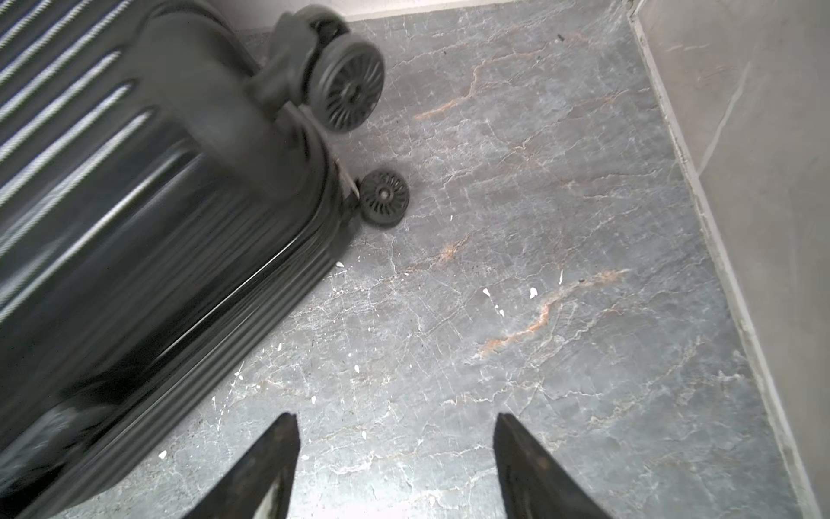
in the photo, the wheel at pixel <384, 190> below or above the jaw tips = above
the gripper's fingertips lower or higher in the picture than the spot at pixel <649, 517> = higher
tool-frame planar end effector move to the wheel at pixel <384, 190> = left 2.3 cm, up 0.7 cm
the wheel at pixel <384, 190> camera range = 32.6 cm
